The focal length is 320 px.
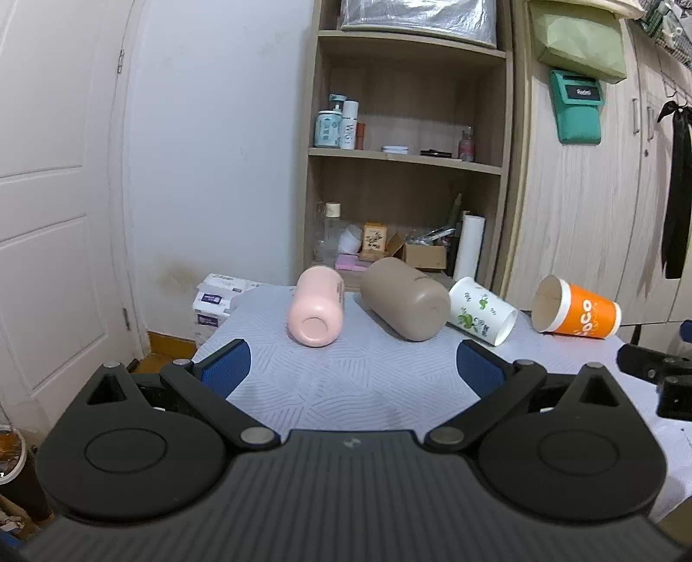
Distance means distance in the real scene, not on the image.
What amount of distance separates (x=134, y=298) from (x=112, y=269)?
0.655ft

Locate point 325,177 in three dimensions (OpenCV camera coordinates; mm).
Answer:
(-73, -267, 949)

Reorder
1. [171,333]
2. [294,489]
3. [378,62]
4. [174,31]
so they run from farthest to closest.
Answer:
[171,333], [174,31], [378,62], [294,489]

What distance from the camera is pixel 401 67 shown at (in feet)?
2.672

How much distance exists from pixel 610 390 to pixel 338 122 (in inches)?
29.15

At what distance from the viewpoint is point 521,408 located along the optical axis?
7.1 centimetres

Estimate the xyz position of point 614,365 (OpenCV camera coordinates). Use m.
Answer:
(0.351, 0.133, 0.304)

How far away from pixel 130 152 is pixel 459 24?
4.154 feet

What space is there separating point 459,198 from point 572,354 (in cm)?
68.7

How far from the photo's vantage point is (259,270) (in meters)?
1.168

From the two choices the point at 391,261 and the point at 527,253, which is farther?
the point at 527,253

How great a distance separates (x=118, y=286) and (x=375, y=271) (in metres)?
1.236

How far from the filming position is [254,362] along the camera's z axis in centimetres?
30.0

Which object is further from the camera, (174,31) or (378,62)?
(174,31)

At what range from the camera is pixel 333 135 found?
704 mm

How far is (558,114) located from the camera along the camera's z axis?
0.553m

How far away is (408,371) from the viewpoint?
12.16 inches

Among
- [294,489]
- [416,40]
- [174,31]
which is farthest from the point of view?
[174,31]

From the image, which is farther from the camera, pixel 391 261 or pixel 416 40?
pixel 416 40

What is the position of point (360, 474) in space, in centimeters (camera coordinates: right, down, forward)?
(0.2, 3.7, 4.9)

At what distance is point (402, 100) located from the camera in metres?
0.894

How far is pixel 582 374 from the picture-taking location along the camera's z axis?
77mm

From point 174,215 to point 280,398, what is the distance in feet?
3.682
